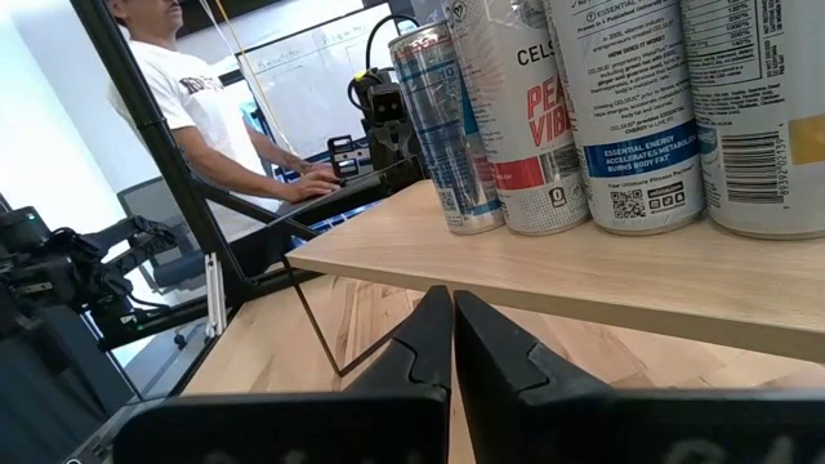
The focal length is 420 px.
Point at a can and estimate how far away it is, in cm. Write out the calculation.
Pixel: (422, 52)
Edge pixels: (415, 30), (478, 232)
Size in pixels = √((478 − 415)² + (232 − 30)²) = 212 px
True size ≈ 13.3 cm
Distance from the camera = focal length × true size / size in pixels = 420 × 13.3 / 212 = 26.3 cm
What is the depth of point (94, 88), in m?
2.960
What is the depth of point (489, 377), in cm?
7.1
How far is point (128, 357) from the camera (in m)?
2.986
